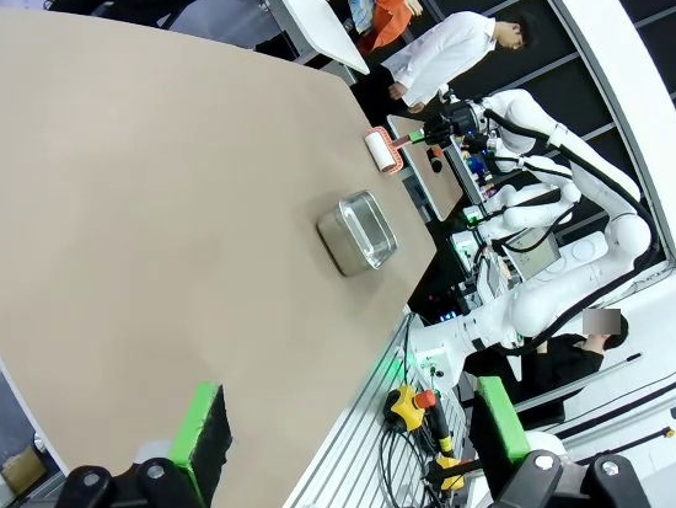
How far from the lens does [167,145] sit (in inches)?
19.17

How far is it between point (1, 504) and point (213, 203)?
2.835 feet

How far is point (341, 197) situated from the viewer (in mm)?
854

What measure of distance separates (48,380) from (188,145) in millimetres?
342

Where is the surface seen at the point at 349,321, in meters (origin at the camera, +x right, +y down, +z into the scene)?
(0.018, 0.103, 0.673)

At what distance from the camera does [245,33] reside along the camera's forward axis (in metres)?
2.846

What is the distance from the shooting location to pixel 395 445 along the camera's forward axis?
89.1cm

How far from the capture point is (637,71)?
11.822 ft

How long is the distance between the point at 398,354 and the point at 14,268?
38.10 inches

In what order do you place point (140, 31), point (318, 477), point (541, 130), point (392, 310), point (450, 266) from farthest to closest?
1. point (450, 266)
2. point (541, 130)
3. point (392, 310)
4. point (318, 477)
5. point (140, 31)

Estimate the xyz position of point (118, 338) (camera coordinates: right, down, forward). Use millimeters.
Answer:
(-180, 68, 331)

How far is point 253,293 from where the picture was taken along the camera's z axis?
511 millimetres

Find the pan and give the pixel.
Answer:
[358, 233]

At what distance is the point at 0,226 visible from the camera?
0.895ft

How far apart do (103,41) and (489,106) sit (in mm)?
929

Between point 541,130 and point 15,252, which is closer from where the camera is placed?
point 15,252

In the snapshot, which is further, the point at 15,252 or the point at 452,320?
the point at 452,320

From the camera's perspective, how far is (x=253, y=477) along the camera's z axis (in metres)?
0.381
